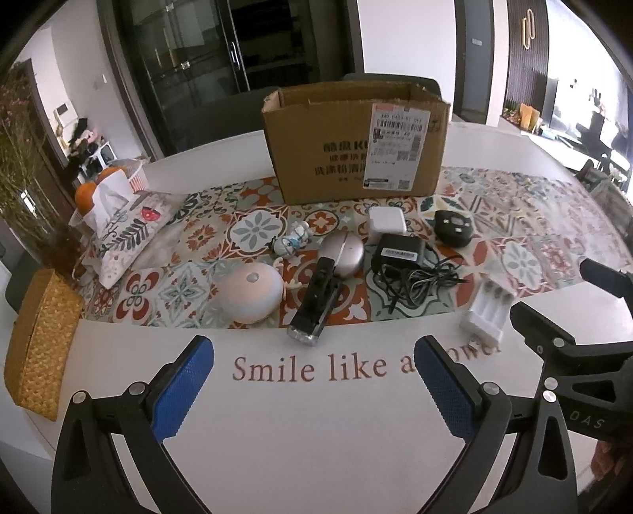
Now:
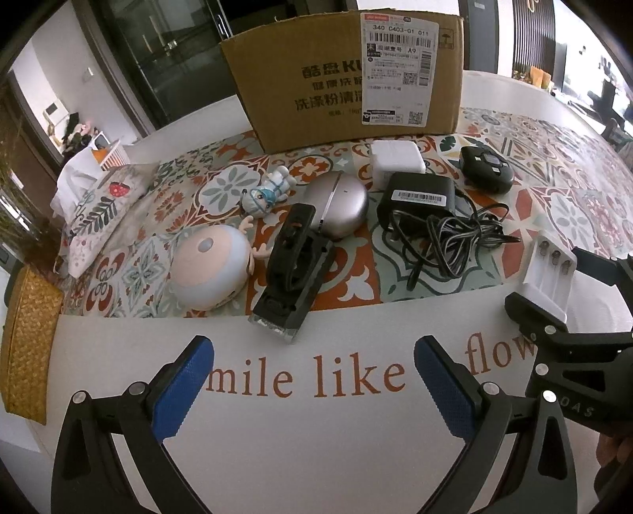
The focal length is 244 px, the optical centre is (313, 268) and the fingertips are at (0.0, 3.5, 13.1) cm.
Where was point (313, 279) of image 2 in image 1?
[329, 305]
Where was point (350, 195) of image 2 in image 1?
[354, 250]
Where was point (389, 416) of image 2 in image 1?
[377, 392]
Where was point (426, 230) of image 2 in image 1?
[401, 277]
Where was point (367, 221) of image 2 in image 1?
[363, 267]
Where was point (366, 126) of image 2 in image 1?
[365, 190]
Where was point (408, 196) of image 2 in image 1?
[392, 253]
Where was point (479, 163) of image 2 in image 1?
[446, 225]
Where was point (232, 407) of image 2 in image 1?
[270, 391]
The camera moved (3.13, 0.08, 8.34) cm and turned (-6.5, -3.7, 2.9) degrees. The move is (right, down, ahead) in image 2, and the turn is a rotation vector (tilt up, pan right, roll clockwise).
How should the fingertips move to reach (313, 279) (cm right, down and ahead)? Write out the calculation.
In image 1: (329, 305)
Lens distortion: small
Without the rotation = (329, 305) rotated by (6.5, 3.7, -2.9) degrees = (346, 276)
Disparity in x = 346 - 313 = 33 px
Pixels from centre = 346 - 313 = 33 px
Depth = (focal length * move right - pixels from centre * move ahead) / disparity = (244 * 3.13 - 33 * 8.34) / 33 = (763.72 - 275.22) / 33 = 488.5 / 33 = 14.8 cm
Right of the camera = (x - centre x) * depth / focal length = (313 - 313) * 14.8 / 244 = 0.0 cm
Down from the camera = (y - centre y) * depth / focal length = (279 - 268) * 14.8 / 244 = 0.7 cm
Offset = (right, down, depth) - fingertips = (0.0, 0.7, 14.8) - (0.0, 3.5, 13.1) = (0.0, -2.8, 1.7) cm
Would the fingertips close on that exact spot? no
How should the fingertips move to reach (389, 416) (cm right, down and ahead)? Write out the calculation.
In image 1: (377, 392)
Lens distortion: large, but it has little effect on this depth
Without the rotation = (377, 392) rotated by (6.5, 3.7, -2.9) degrees = (396, 357)
Disparity in y = 357 - 416 = -59 px
Pixels from centre = 357 - 268 = 89 px
Depth = (focal length * move down - pixels from centre * move ahead) / disparity = (244 * 0.08 - 89 * 8.34) / (-59) = (19.52 - 742.26) / (-59) = -722.74 / (-59) = 12.2 cm
Right of the camera ~ 4.6 cm
Down from the camera ~ 8.9 cm
Offset = (right, down, depth) - fingertips = (4.6, 8.9, 12.2) - (0.0, 3.5, 13.1) = (4.6, 5.4, -0.9) cm
Would the fingertips close on that exact spot? no
